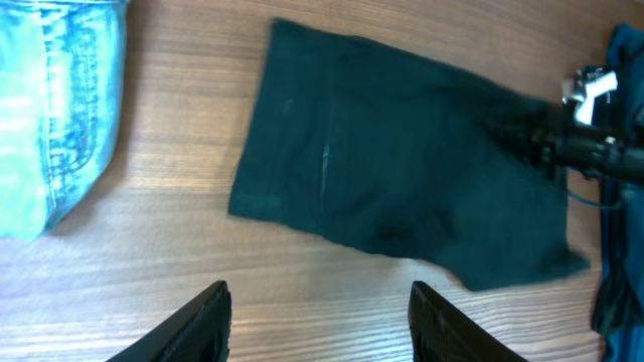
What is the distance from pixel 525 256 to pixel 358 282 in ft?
0.947

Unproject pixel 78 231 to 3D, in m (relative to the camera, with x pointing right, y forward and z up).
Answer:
(-0.223, 0.296, -0.046)

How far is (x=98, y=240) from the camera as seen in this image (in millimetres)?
301

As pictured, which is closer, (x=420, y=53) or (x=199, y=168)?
(x=199, y=168)

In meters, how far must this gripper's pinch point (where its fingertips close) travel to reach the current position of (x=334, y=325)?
0.320

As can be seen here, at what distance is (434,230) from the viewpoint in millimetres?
438

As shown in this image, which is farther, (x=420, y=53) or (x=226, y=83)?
(x=420, y=53)

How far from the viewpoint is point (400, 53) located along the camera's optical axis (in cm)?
42.6

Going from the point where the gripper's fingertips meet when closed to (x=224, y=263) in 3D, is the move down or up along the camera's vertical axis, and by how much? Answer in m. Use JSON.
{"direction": "down", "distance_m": 0.052}

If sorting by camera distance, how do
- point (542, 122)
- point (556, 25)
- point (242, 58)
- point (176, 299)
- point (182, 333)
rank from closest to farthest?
point (182, 333), point (176, 299), point (242, 58), point (542, 122), point (556, 25)

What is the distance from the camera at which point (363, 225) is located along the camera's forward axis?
40.1 centimetres

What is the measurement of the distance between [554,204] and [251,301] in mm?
496

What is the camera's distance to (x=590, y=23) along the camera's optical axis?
568 millimetres

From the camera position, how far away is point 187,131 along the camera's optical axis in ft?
1.091

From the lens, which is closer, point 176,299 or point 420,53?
point 176,299

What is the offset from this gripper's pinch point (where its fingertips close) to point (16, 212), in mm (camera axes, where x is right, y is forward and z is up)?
(-229, 147, 11)

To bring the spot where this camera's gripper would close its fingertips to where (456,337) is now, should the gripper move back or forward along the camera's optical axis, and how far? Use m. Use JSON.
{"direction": "back", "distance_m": 0.032}

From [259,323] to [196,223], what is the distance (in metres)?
0.127

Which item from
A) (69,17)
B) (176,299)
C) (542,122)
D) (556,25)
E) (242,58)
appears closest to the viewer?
(69,17)

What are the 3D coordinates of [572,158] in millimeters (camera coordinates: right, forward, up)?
(298, 386, 28)

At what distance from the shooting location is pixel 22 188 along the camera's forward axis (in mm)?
245

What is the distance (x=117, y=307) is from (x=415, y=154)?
14.67 inches

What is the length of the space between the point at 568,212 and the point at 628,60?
0.936 ft

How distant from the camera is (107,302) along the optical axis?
303mm

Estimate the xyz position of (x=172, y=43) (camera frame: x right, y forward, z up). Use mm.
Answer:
(-153, 330, 141)

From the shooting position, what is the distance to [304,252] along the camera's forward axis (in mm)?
373

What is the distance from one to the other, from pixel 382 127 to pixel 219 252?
0.244 m
